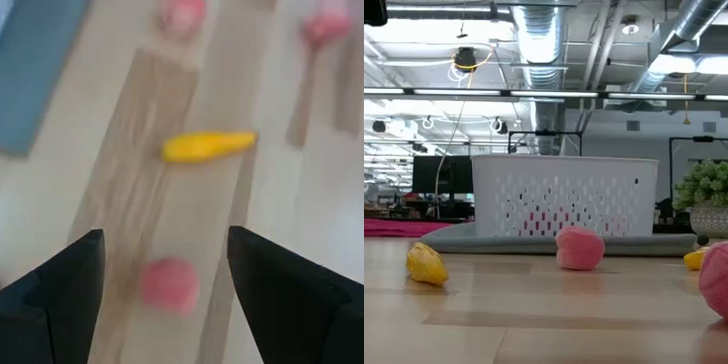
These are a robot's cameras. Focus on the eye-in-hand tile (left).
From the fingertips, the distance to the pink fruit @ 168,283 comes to 7.3 cm.
